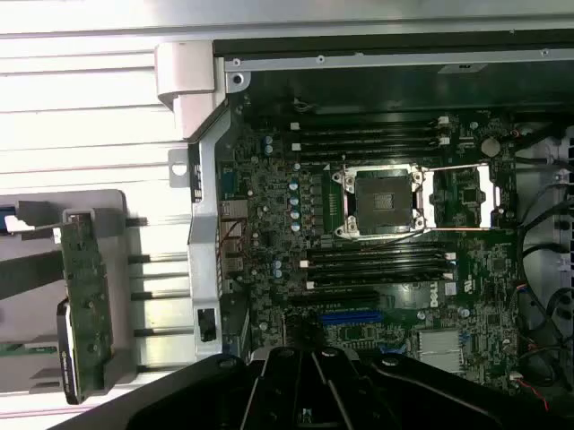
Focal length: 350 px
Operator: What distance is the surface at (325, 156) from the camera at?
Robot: Around 35 centimetres
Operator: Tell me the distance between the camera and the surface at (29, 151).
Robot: Around 37 centimetres
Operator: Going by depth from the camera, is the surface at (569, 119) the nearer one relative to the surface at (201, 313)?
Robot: No
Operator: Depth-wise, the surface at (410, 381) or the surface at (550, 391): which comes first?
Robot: The surface at (410, 381)
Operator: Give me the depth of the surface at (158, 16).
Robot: Around 36 centimetres
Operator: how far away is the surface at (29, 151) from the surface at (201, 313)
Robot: Around 30 centimetres
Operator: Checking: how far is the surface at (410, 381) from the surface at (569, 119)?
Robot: Around 41 centimetres
